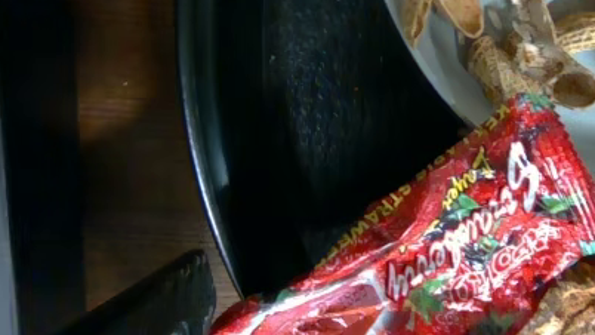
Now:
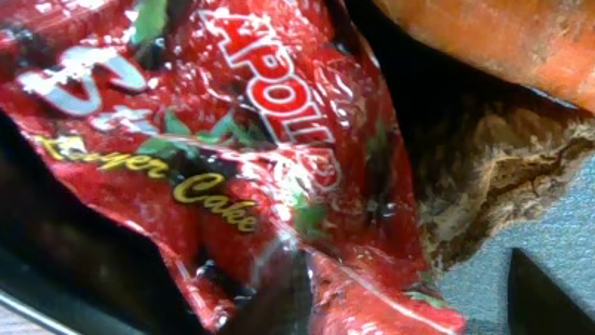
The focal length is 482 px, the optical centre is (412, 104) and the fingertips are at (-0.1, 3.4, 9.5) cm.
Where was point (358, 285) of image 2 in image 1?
out of view
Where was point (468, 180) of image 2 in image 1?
[555, 304]
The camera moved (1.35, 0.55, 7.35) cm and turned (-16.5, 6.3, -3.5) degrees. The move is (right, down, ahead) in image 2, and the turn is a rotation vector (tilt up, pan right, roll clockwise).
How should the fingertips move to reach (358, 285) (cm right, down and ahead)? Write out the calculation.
In image 1: out of view, so can't triangulate
Depth by eye ≈ 8.7 cm
Right of the camera = (x - centre x) * depth / focal length = (358 - 412) * 8.7 / 482 = -1.0 cm
Down from the camera = (y - centre y) * depth / focal length = (285 - 104) * 8.7 / 482 = 3.3 cm
Offset = (right, down, depth) - fingertips = (-1.0, 3.3, 8.7) - (-0.1, 3.4, 9.5) = (-0.9, -0.1, -0.8) cm
Would closing now pinch that exact spot? yes
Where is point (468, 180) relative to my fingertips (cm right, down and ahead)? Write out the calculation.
In image 1: (555, 304)
Lens distortion: small, but there's too little parallax to triangulate reliably
Depth by eye ≈ 8.2 cm
Right of the camera = (x - centre x) * depth / focal length = (468 - 412) * 8.2 / 482 = 1.0 cm
Down from the camera = (y - centre y) * depth / focal length = (180 - 104) * 8.2 / 482 = 1.3 cm
Offset = (right, down, depth) - fingertips = (1.0, 1.3, 8.2) - (-0.1, 3.4, 9.5) = (1.1, -2.1, -1.3) cm
Would closing now pinch that exact spot? no
